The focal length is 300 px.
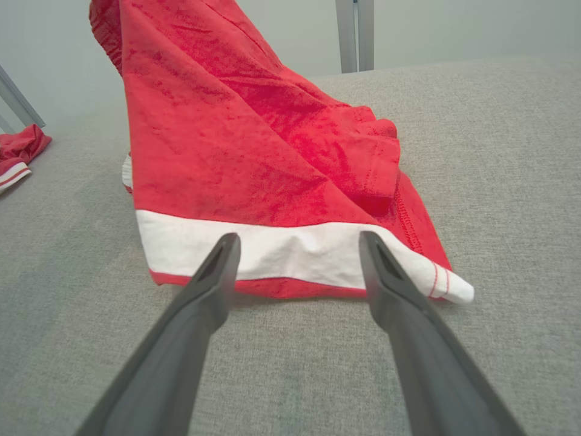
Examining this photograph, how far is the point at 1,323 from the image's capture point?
22.2 centimetres

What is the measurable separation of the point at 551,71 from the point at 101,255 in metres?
0.484

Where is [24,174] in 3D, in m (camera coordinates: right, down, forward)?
(-0.331, -0.055, 0.358)

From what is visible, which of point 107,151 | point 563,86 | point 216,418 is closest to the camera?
point 216,418

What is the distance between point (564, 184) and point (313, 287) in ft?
0.610

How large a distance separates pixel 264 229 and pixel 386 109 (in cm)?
20.4

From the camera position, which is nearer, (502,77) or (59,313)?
(59,313)

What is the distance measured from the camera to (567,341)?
0.460ft

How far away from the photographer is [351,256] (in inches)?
6.45

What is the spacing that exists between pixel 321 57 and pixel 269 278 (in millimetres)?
673

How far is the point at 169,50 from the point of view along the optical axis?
17.5 cm

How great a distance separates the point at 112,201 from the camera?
0.929ft

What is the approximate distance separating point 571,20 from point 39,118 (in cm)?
142.9

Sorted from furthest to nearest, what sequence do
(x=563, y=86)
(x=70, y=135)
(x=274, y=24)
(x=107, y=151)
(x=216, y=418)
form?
(x=274, y=24), (x=70, y=135), (x=107, y=151), (x=563, y=86), (x=216, y=418)

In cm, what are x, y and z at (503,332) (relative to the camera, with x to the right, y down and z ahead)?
(10.7, 5.8, 14.8)

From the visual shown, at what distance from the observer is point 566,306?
15.0cm

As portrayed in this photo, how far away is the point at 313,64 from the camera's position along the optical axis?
0.709 meters

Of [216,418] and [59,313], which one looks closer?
[216,418]

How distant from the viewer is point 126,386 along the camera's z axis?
57mm

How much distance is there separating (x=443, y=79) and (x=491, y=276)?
26.7cm

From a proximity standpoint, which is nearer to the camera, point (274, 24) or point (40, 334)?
point (40, 334)

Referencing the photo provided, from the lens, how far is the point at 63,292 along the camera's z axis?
0.739 feet

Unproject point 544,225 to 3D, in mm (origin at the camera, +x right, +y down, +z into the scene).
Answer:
(156, 5, 180)
